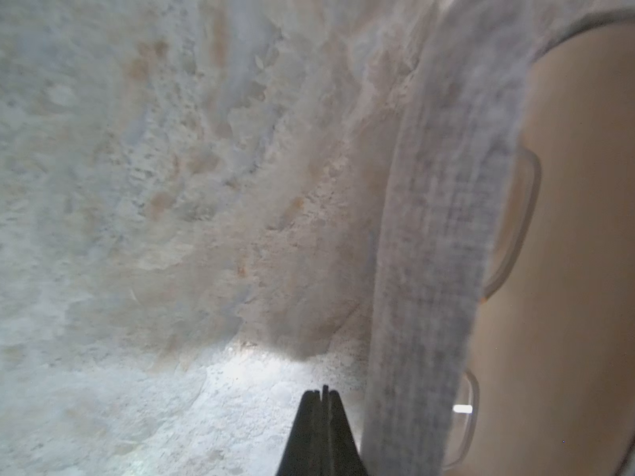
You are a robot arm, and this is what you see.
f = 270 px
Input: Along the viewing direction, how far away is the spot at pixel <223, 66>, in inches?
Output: 2.9
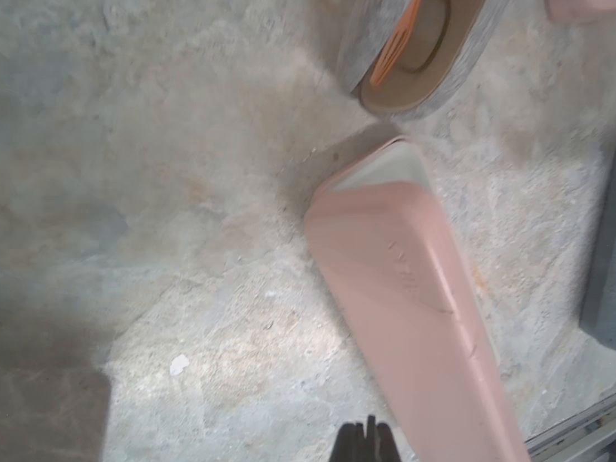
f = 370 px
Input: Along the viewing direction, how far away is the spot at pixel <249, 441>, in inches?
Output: 7.7
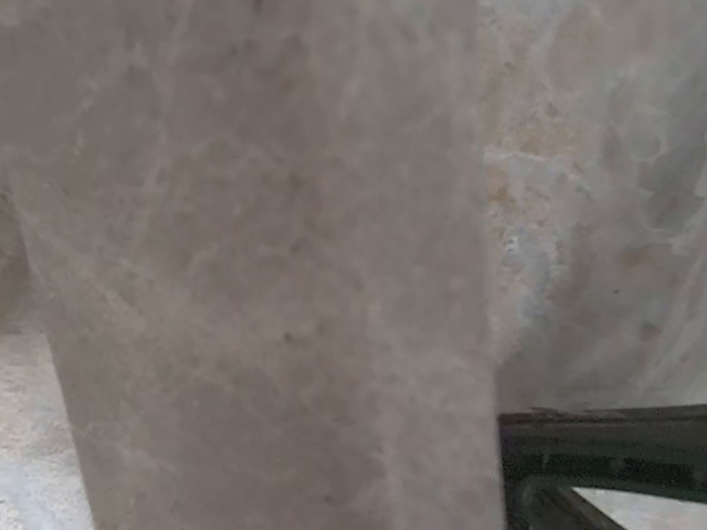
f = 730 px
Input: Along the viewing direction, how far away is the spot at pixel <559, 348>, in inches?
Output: 6.5
